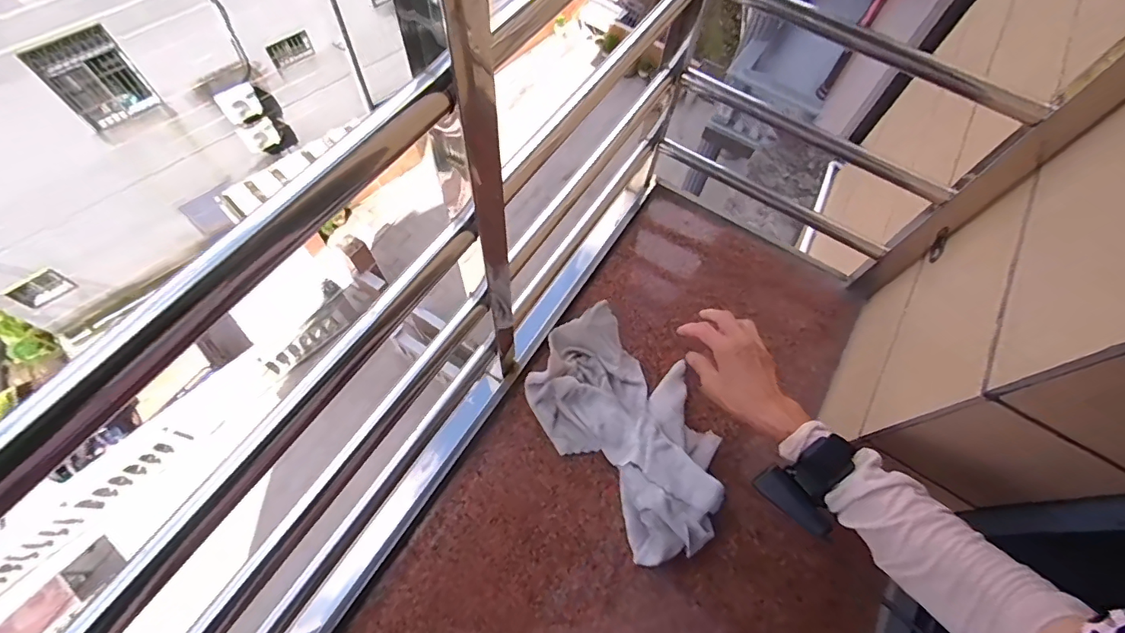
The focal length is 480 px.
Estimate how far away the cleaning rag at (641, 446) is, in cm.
56.7
